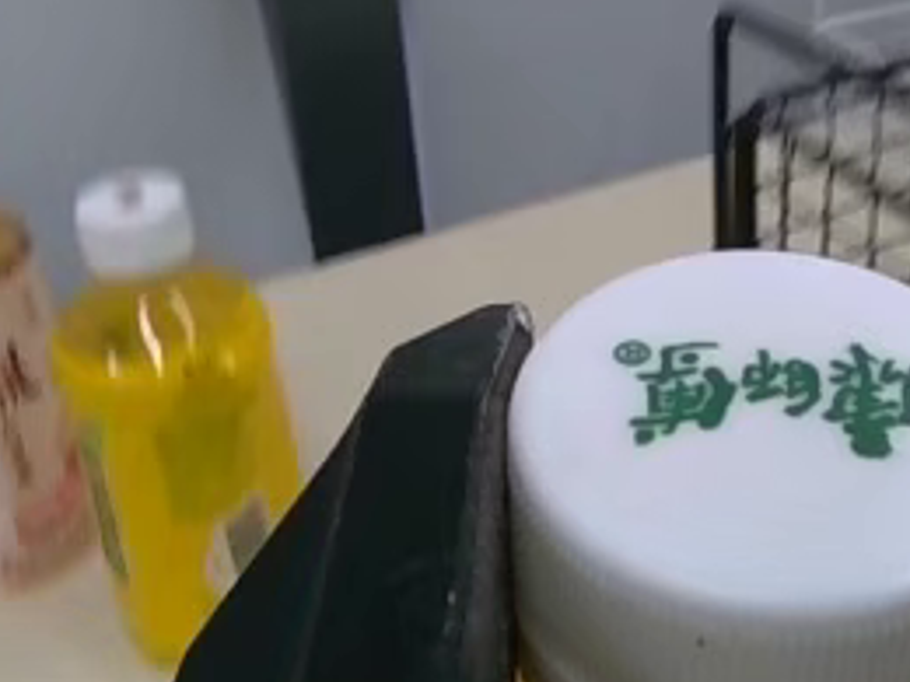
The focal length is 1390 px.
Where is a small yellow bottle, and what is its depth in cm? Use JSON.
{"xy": [166, 368], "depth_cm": 36.6}
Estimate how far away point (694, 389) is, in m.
0.08
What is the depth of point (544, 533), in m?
0.08
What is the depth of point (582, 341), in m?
0.09
